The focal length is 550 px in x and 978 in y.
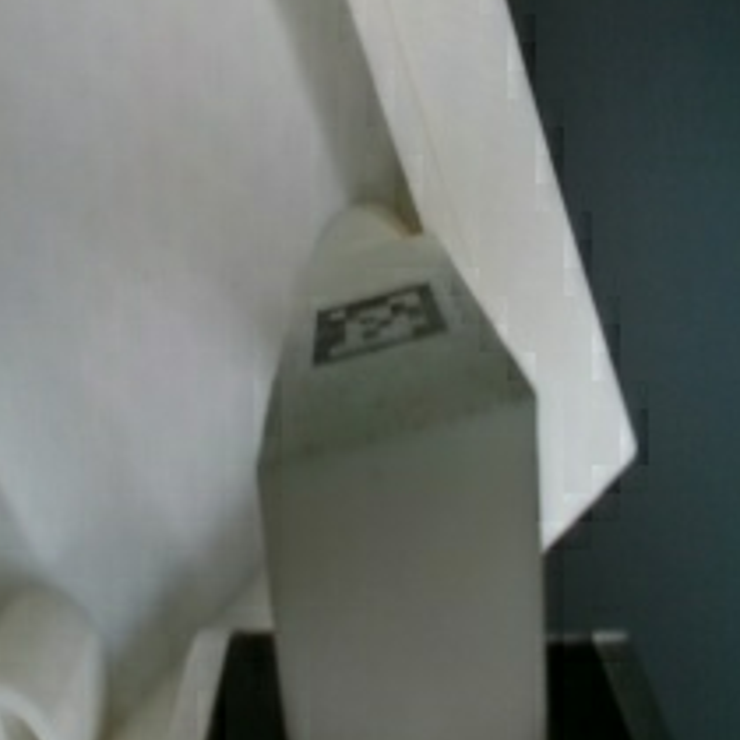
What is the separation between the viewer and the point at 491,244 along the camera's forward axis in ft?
0.40

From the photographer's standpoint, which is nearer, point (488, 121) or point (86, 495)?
point (488, 121)

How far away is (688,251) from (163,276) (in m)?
0.14

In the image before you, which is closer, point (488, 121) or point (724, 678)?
point (488, 121)

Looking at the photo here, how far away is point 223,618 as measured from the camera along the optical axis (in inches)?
6.42

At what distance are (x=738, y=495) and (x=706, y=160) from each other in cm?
5.9

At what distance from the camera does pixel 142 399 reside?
0.15 metres

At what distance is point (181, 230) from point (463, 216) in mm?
74

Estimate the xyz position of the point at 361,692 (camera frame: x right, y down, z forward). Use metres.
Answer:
(-0.001, 0.020, 0.061)

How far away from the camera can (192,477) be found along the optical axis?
158 millimetres

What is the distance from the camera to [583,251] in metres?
0.15

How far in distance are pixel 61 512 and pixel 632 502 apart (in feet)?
0.54

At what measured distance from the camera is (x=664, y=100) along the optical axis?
144 millimetres

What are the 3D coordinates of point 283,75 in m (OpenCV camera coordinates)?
(-0.022, -0.041, 0.140)

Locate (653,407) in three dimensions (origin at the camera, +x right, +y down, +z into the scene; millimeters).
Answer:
(81, 6, 159)

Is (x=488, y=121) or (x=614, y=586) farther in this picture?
(x=614, y=586)

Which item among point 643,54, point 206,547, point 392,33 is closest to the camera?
point 392,33

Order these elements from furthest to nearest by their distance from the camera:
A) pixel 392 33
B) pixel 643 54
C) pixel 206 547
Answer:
pixel 206 547
pixel 643 54
pixel 392 33

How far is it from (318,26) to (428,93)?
3.7 centimetres

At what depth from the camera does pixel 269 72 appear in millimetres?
140

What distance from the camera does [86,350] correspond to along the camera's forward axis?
15.1 centimetres

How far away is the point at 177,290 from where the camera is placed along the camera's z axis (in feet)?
0.49

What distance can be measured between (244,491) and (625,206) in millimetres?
113
